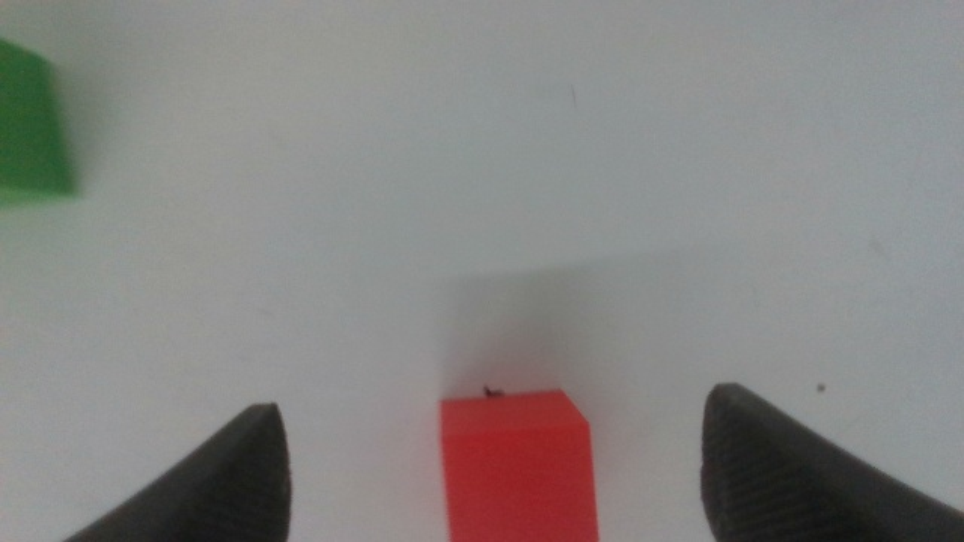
Q1. side-to-side offset of the red cube at pixel (517, 449) from fingertips
Measure in meters. Use signs: + is right.
A1. 0.007

Q2. To aim at the green cube at pixel (35, 167), where should the TCP go, across and up or down in meters? Positive means right and down.
A2. -0.148, -0.024

Q3. How far must the jaws travel forward to reach the level of the green cube at pixel (35, 167) in meters?
A3. 0.118

Q4. What is the depth gap between the gripper fingertips and the red cube at pixel (517, 449), along the approach direction only in meters?
A4. 0.077

